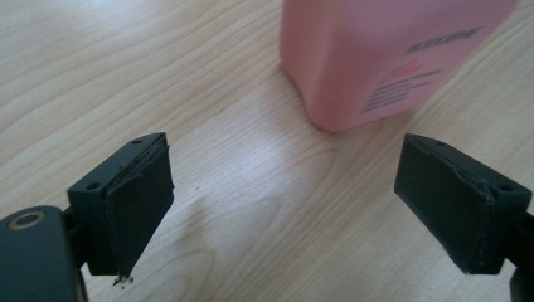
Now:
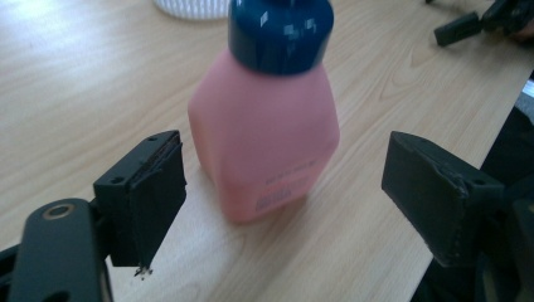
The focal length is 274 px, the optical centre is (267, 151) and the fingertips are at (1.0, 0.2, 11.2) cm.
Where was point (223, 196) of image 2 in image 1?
[322, 81]
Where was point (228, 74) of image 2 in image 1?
out of view
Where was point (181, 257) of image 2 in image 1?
[257, 166]
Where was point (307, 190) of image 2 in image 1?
[415, 105]
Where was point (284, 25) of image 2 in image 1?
out of view
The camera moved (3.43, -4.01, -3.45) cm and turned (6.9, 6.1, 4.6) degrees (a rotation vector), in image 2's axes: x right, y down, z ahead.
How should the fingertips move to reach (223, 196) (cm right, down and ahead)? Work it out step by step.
In image 1: (322, 81)
Lens distortion: small
Corrected for the turn = (322, 81) rotated by (-6.9, -6.1, -4.6) degrees = (287, 113)
Parallax in y = 113 − 196 = -83 px
Pixels from centre = 113 − 151 = -38 px
Depth = (focal length × move down − pixels from centre × move ahead) / parallax = (274 × (-4.01) − (-38) × (-3.45)) / (-83) = (-1098.74 − 131.1) / (-83) = -1229.84 / (-83) = 14.8 cm
Right of the camera = (x − centre x) × depth / focal length = (223 − 267) × 14.8 / 274 = -2.4 cm
Down from the camera = (y − centre y) × depth / focal length = (196 − 151) × 14.8 / 274 = 2.4 cm
Offset = (right, down, depth) − fingertips = (-2.4, 2.4, 14.8) − (1.0, 0.2, 11.2) = (-3.4, 2.2, 3.6) cm
Would the fingertips close on that exact spot? no
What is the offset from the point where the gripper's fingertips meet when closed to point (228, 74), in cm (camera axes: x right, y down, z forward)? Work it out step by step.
In image 1: out of view, so can't triangulate
Depth ≈ 10.8 cm
Right of the camera = (x − centre x) × depth / focal length = (228 − 267) × 10.8 / 274 = -1.5 cm
Down from the camera = (y − centre y) × depth / focal length = (74 − 151) × 10.8 / 274 = -3.0 cm
Offset = (right, down, depth) − fingertips = (-1.5, -3.0, 10.8) − (1.0, 0.2, 11.2) = (-2.5, -3.2, -0.4) cm
Would the fingertips close on that exact spot? no
